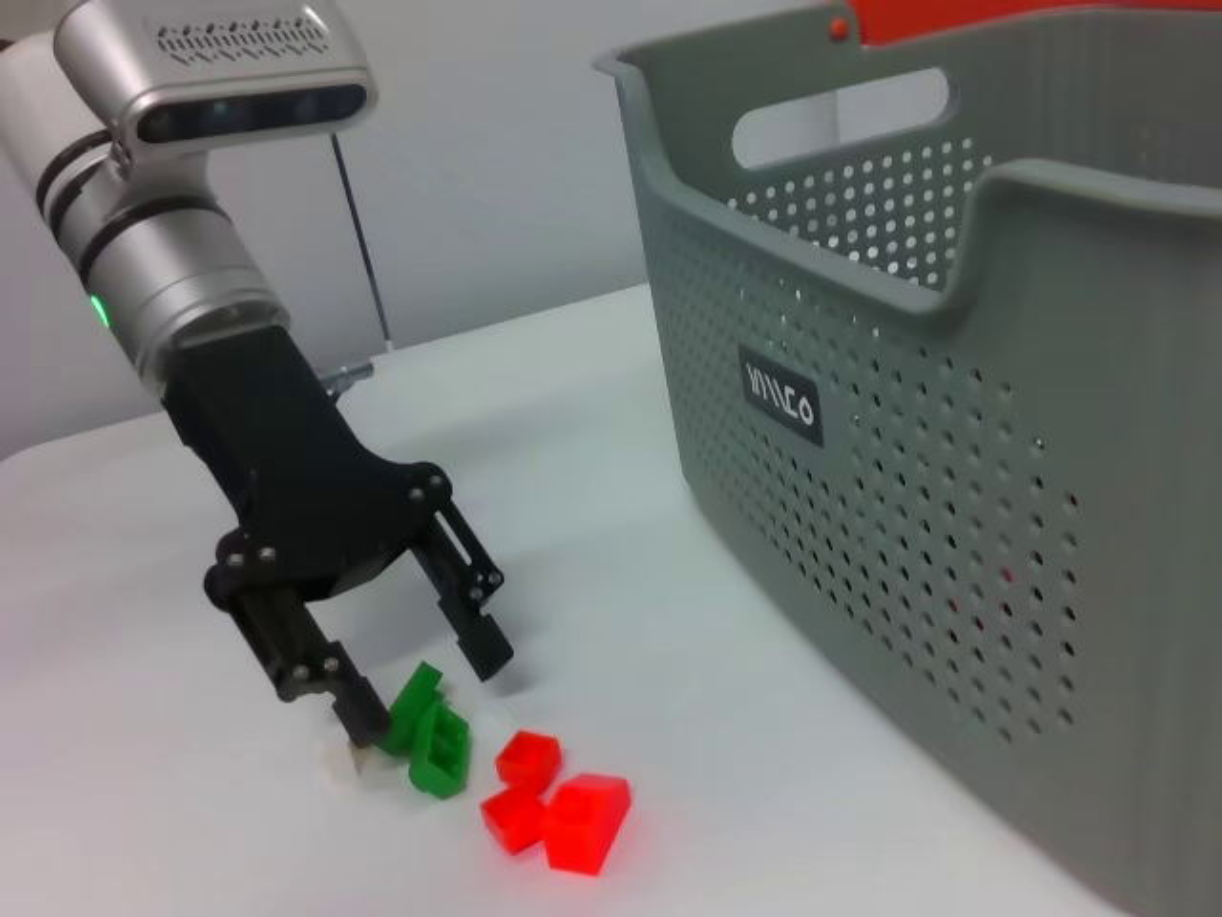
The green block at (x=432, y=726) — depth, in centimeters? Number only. 39.0
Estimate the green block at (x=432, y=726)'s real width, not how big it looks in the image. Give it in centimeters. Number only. 2.0
